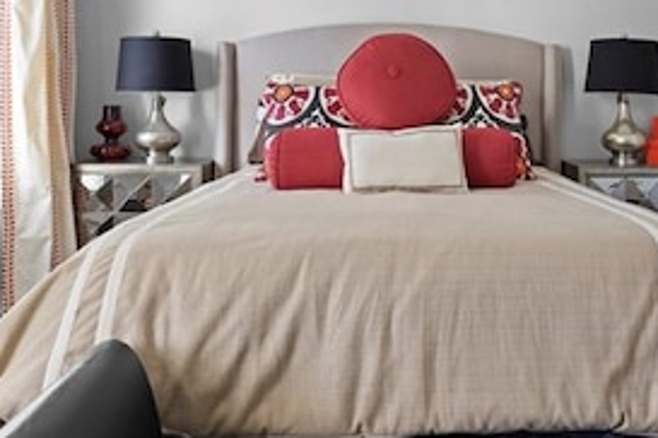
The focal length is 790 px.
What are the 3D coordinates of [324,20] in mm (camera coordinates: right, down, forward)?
(-19, -1018, 3954)

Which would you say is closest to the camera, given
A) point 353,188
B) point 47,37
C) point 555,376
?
point 555,376

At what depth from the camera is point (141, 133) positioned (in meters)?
3.91

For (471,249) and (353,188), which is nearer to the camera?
(471,249)

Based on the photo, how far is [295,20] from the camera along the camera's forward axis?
3952 millimetres

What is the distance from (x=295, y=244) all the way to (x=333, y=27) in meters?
2.35

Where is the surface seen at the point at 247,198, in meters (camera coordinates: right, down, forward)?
(-0.25, -0.07, 2.50)

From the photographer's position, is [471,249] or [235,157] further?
[235,157]

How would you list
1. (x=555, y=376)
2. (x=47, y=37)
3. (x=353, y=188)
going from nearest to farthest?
(x=555, y=376) → (x=353, y=188) → (x=47, y=37)

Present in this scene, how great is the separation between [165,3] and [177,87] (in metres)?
0.56

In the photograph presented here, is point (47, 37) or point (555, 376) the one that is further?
point (47, 37)

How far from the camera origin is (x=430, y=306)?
1.69 meters

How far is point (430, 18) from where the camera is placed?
3928 millimetres

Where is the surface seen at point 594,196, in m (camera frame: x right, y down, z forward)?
(0.91, -0.08, 2.64)

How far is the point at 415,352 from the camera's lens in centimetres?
168

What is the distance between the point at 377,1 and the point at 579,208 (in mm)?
2073

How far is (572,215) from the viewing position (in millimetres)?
2055

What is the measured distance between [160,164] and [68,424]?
2619 mm

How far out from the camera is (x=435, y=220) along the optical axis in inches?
77.2

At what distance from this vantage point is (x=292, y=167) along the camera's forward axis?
2932 millimetres

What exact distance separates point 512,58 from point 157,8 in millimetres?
1815

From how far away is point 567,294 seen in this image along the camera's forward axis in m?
1.69

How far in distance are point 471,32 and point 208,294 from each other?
2.59 metres
